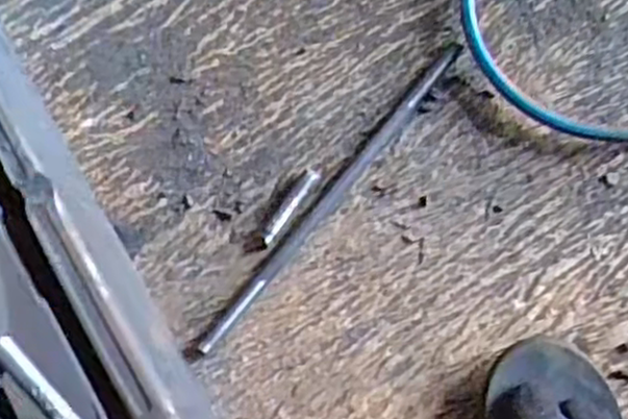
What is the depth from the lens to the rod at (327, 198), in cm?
56.5
